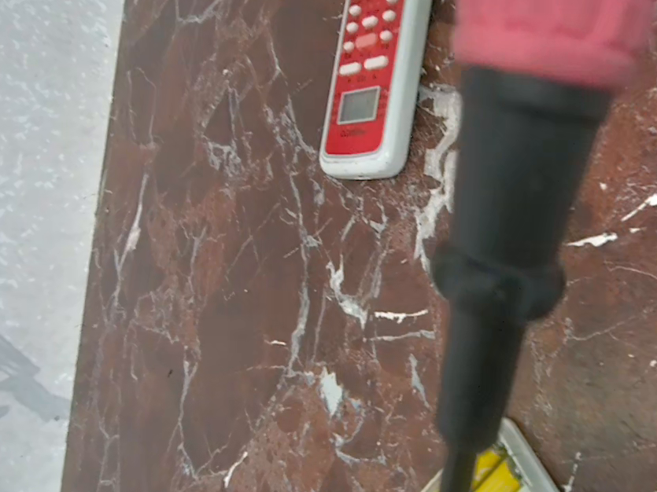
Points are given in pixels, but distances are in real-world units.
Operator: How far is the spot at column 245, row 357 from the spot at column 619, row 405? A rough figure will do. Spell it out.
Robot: Twenty-two centimetres
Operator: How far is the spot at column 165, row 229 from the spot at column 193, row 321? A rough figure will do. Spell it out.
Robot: Nine centimetres
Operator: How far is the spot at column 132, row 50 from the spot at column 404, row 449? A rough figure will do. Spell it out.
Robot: Fifty centimetres
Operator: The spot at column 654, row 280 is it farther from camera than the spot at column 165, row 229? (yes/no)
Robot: No
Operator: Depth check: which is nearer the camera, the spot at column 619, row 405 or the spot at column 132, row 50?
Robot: The spot at column 619, row 405
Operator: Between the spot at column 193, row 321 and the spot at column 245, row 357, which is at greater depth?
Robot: The spot at column 193, row 321
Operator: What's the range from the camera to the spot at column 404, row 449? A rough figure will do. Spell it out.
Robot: Twenty-two centimetres
